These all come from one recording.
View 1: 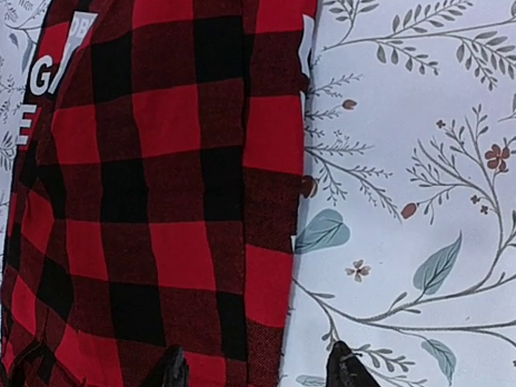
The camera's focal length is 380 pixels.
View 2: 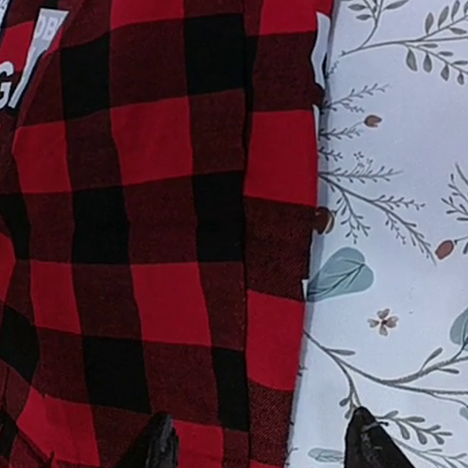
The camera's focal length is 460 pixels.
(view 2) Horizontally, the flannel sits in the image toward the left.
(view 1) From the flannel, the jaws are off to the right as seen in the photo.
